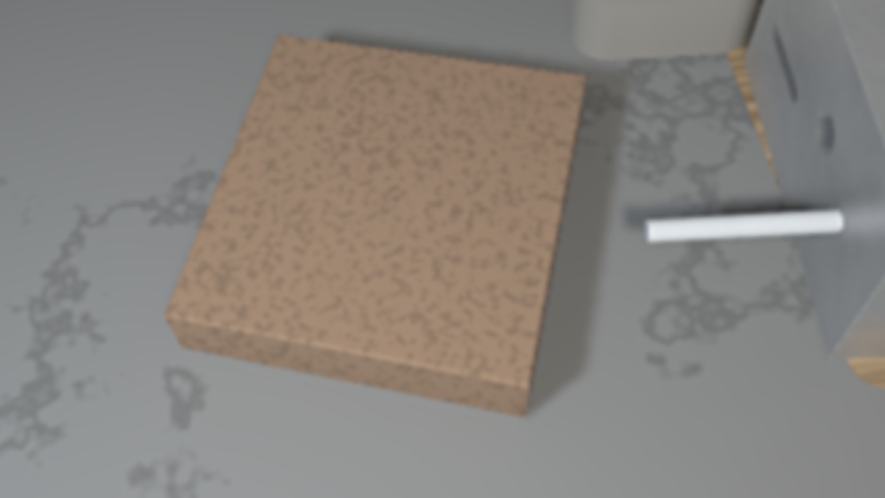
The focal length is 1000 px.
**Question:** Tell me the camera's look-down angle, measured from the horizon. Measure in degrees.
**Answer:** 59

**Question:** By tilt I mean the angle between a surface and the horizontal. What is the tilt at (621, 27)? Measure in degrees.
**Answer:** 90

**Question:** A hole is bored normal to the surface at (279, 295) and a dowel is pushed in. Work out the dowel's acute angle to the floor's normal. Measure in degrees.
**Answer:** 0

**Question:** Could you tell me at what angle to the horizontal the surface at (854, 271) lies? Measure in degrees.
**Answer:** 90

